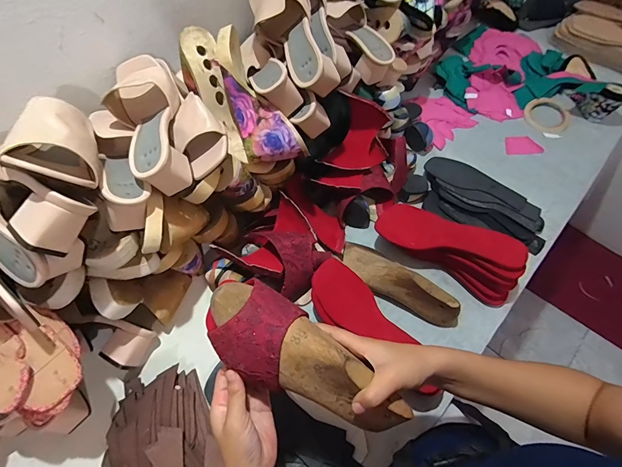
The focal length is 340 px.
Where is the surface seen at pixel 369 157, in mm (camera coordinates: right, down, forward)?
(117, -151, 672)

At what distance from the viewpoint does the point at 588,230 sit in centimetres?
147.7

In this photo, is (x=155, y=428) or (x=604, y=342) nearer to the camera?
(x=155, y=428)

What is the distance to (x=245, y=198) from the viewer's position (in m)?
0.564

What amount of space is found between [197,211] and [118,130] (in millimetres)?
154

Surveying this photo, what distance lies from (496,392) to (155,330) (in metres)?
0.513

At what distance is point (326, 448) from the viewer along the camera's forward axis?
19.26 inches

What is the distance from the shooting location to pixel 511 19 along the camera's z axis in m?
0.979

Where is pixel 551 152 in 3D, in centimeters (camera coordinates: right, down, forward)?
(54.9, -18.5, 76.7)

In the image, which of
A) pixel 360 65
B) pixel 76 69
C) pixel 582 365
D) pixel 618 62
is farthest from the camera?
pixel 582 365

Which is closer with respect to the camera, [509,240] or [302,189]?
[509,240]

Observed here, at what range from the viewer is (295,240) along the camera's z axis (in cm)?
58.5

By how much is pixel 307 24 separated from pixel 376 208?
0.345 meters

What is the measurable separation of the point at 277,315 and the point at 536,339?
1388mm

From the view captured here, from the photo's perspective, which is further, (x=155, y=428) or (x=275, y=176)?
(x=275, y=176)

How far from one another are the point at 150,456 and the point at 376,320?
365 mm

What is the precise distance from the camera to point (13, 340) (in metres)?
0.405

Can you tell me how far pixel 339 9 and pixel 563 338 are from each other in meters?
1.421

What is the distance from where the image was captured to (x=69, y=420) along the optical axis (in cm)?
50.1

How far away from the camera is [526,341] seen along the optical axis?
1327 millimetres

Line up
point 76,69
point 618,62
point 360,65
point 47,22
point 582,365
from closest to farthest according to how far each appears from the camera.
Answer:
1. point 47,22
2. point 76,69
3. point 360,65
4. point 618,62
5. point 582,365

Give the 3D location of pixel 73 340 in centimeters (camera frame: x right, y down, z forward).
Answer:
(-29.7, 13.4, 41.9)

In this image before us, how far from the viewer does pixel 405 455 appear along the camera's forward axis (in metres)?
0.410
